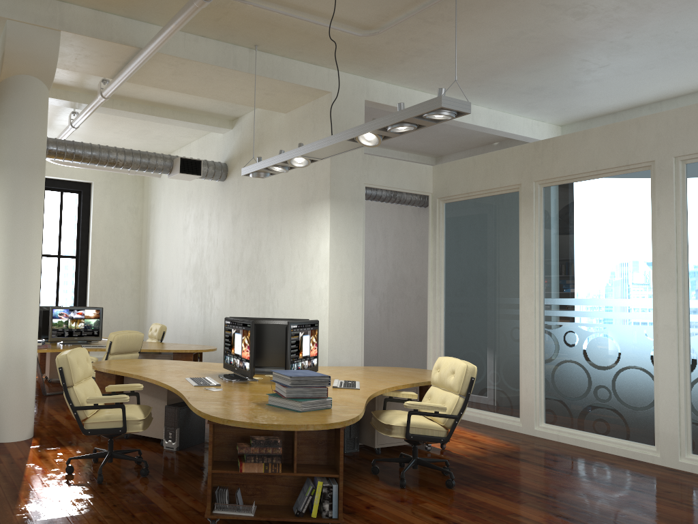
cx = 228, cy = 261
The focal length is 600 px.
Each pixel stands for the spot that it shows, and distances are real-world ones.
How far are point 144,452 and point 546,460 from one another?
388cm

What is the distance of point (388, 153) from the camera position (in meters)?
11.7

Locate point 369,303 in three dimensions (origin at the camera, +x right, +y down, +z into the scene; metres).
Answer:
(3.22, 0.94, 13.81)

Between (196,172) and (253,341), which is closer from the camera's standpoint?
(253,341)

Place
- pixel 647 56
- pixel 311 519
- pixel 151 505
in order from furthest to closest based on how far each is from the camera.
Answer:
pixel 647 56 > pixel 151 505 > pixel 311 519

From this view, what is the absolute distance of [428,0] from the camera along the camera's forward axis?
19.4 feet

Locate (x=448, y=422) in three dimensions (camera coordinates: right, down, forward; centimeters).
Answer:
(178, 129, 487)

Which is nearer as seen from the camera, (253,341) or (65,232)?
(253,341)

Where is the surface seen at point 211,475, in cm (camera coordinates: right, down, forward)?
(-11, 137, 388)

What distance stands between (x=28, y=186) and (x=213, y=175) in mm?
4317

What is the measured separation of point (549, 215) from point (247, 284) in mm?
4259

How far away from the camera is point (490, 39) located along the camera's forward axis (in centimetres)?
676

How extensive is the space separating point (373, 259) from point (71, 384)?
1005 cm

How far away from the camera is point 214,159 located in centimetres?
1063

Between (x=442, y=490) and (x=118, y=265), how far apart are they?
973 centimetres

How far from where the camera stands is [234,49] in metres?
7.06

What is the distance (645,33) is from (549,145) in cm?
144

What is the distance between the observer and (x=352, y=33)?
6.58 metres

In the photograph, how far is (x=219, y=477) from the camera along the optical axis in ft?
13.4

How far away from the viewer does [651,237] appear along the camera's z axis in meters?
6.01

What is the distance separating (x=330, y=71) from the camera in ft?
25.3

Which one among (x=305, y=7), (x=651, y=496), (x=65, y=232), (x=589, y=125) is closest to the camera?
(x=651, y=496)
